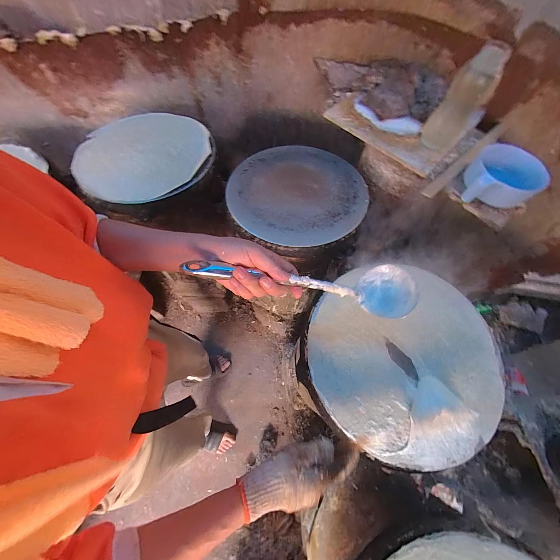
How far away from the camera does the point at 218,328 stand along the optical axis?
132.5 cm

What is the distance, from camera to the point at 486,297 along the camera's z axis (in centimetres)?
134.6

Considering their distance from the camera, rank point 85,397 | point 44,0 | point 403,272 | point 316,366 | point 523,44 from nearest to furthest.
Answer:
point 85,397, point 403,272, point 316,366, point 523,44, point 44,0

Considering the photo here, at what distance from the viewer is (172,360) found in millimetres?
606

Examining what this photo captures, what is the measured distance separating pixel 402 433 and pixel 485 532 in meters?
0.150

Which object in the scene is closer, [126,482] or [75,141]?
[126,482]

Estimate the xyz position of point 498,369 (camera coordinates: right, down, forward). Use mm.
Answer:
(416, 170, 449)

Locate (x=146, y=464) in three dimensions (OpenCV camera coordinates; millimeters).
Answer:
(-260, 360, 459)

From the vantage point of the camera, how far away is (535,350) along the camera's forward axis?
45.02 inches

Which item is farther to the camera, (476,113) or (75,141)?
(75,141)

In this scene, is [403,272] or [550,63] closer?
[403,272]

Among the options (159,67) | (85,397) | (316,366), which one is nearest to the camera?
(85,397)

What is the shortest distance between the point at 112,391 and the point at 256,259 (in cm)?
21.0

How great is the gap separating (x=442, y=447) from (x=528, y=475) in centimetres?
48.0

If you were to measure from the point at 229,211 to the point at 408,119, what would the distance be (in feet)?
1.853

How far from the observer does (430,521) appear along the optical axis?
0.357 meters

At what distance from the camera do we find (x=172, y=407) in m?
0.437

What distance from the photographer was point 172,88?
0.837 m

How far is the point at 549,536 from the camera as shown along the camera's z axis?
0.529 metres

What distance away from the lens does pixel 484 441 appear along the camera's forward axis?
15.93 inches

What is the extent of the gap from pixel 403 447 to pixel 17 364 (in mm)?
506

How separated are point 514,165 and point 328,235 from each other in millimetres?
469

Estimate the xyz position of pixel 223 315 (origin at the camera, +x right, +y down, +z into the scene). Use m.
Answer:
(-0.320, 0.201, 1.340)
